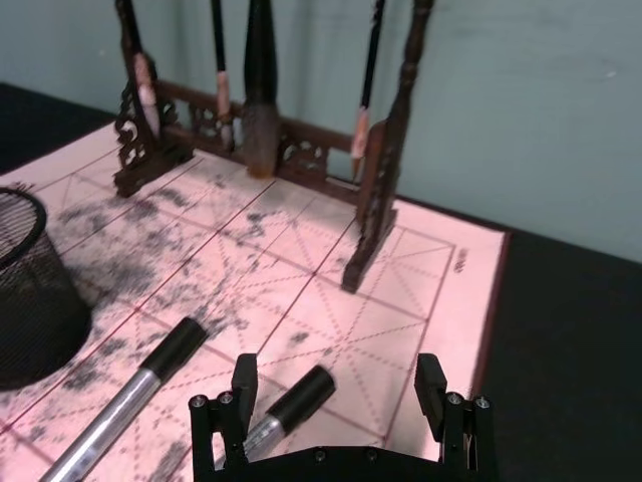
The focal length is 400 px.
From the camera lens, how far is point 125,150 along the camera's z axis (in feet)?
1.26

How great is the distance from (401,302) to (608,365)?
0.15 metres

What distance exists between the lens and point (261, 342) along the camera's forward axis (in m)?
0.28

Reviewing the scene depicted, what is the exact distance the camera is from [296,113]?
17.44 inches

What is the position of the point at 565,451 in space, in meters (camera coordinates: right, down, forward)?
(0.149, 0.127, 0.237)

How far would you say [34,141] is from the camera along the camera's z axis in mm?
470

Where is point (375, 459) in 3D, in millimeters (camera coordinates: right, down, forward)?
(15, 59, 106)

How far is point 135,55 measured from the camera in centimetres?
33.1

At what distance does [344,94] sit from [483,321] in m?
0.26

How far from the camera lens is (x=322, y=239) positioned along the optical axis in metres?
0.37

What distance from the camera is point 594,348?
0.29 metres

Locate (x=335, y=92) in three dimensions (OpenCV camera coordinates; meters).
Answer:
(0.017, -0.154, 0.410)

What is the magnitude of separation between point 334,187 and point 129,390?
20.9 cm

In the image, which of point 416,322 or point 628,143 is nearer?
point 416,322

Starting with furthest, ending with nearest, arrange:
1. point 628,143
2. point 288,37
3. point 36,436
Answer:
point 288,37 → point 628,143 → point 36,436

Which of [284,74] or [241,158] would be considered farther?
[284,74]

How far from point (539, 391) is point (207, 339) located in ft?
0.76

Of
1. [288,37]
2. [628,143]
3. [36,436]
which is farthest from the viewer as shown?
[288,37]

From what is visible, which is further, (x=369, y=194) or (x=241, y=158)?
(x=241, y=158)

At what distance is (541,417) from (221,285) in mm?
245

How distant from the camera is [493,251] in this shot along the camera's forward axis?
370mm

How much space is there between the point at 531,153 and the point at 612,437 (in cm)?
23.8

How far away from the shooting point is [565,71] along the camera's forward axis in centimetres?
32.0
